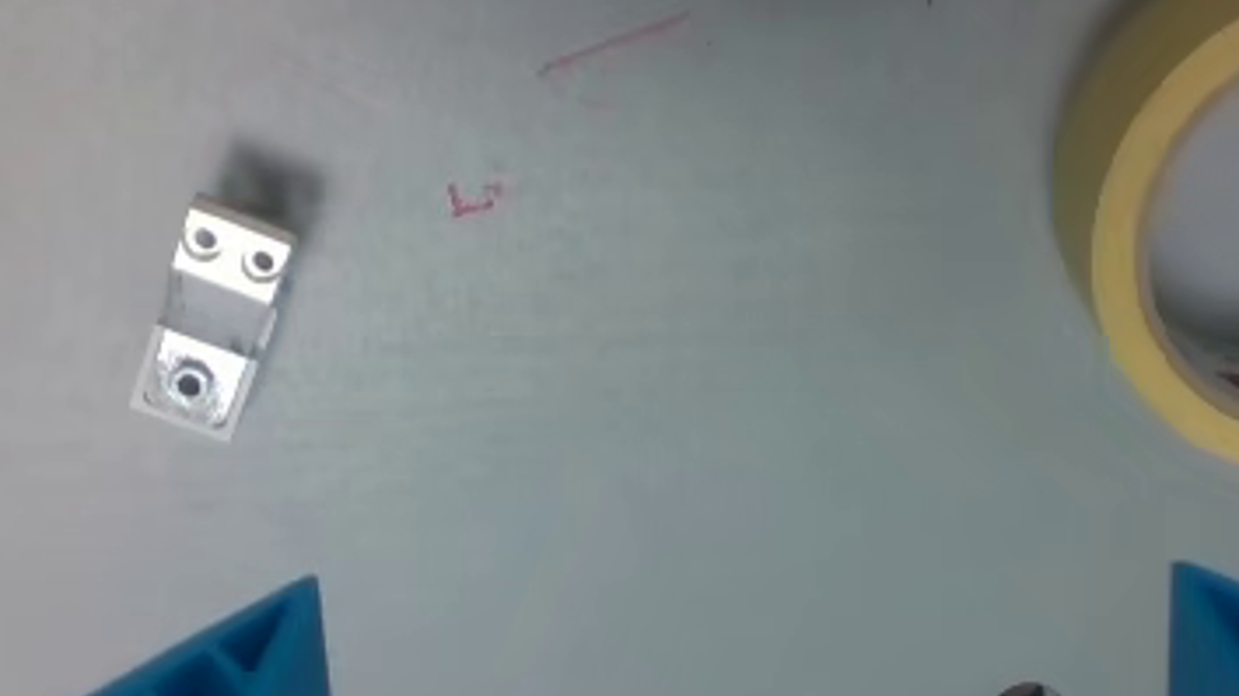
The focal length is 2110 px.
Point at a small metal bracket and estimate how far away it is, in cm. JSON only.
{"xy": [232, 257], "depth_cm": 42.7}
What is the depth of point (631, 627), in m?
0.489
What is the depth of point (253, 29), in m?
0.435
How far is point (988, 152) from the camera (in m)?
0.449
